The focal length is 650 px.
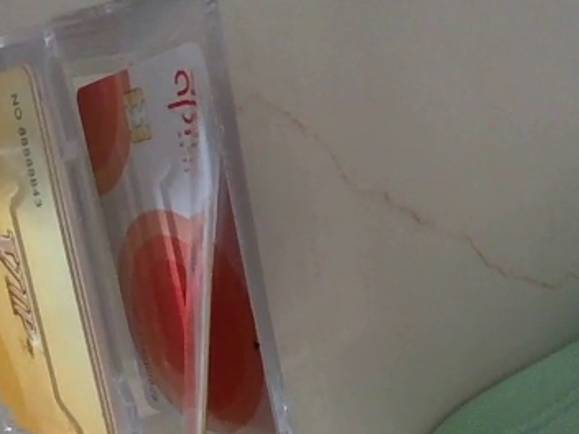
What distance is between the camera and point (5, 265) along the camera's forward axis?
144mm

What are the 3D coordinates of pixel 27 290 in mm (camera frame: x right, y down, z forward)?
(-60, 17, 141)

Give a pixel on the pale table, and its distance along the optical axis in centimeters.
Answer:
(461,50), 18.9 centimeters

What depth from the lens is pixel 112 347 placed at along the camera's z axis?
0.129 meters

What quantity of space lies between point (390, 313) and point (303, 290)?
0.088 ft

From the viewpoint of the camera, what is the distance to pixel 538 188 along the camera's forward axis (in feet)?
0.650

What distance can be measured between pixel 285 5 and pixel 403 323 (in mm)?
97

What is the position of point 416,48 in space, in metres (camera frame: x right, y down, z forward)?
(0.034, -0.046, 0.187)

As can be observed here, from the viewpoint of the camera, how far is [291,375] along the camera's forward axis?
0.193 metres

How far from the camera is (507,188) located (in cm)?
19.7

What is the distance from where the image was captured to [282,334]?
0.625ft

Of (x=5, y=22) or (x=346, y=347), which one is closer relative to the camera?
(x=5, y=22)

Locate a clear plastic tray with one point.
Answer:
(55, 102)

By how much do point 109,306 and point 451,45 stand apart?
120 mm

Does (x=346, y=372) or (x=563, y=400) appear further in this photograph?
(x=346, y=372)

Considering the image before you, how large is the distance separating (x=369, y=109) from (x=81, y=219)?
0.308 ft

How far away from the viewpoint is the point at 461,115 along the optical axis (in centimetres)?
19.2

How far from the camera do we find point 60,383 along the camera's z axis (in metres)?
0.140

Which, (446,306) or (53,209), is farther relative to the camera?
(446,306)
